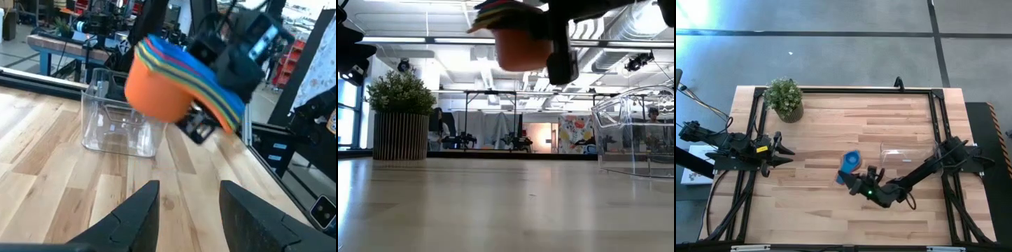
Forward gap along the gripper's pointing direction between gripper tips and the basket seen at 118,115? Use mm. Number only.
370
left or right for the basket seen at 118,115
left
